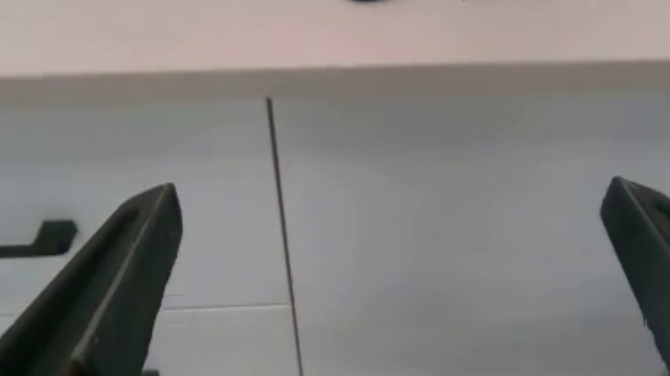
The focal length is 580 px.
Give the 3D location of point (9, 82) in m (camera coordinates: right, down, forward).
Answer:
(-0.149, -0.048, 0.272)

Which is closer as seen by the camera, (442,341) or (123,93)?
(123,93)

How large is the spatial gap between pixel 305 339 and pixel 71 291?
0.418 m

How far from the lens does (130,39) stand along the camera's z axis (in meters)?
0.279

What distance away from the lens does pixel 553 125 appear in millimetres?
322

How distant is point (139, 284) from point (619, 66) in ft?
0.849

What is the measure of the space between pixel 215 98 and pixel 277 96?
30mm

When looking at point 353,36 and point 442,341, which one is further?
point 442,341

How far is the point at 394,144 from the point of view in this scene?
0.326 meters

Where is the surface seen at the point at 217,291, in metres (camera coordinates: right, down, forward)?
(-0.087, 0.078, 0.430)

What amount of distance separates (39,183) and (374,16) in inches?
8.37

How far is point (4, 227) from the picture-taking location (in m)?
0.367

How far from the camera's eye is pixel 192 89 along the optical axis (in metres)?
0.282

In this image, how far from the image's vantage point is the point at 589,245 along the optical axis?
41.5 cm

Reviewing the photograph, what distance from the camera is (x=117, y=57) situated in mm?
273

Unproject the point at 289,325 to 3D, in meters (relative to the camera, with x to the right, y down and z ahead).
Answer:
(-0.037, 0.114, 0.473)

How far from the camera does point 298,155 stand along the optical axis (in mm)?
328

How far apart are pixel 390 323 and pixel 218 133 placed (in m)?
0.246

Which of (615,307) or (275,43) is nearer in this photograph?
(275,43)

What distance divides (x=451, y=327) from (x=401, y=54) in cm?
29.4

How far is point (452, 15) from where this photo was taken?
0.300 meters
